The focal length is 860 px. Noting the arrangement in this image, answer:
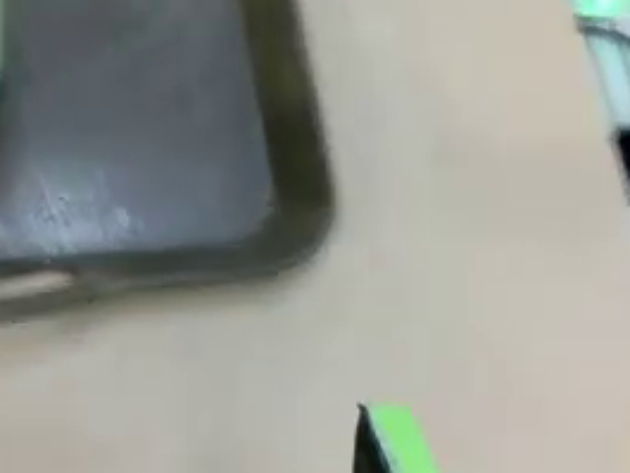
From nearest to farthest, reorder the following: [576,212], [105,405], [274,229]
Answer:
[105,405] < [274,229] < [576,212]

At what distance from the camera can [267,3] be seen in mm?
371

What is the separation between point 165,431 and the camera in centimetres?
31.7

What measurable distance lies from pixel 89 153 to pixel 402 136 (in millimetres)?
139

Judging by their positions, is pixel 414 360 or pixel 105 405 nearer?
pixel 105 405

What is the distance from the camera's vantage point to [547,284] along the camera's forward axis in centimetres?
38.1

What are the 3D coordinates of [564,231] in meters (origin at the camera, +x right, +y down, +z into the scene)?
(0.117, -0.001, 0.392)

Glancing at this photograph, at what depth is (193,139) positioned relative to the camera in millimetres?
355

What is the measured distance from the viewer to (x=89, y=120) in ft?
1.13

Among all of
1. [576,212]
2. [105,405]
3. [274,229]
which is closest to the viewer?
[105,405]

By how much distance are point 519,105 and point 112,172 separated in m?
0.20

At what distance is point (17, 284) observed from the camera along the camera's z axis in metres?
0.32

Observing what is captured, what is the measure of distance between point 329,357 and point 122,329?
8.3cm

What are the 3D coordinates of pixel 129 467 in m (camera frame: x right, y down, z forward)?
(-0.067, 0.087, 0.309)

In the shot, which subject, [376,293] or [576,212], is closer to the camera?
[376,293]

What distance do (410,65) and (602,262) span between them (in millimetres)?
129

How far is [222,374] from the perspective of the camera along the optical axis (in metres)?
0.33

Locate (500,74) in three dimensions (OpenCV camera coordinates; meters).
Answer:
(0.092, -0.077, 0.410)

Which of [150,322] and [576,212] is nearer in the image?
[150,322]

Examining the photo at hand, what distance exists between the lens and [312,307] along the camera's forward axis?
0.35 metres

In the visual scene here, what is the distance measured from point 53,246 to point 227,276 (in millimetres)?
69

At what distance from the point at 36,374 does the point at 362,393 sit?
128 mm

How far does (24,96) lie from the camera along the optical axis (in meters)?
0.34
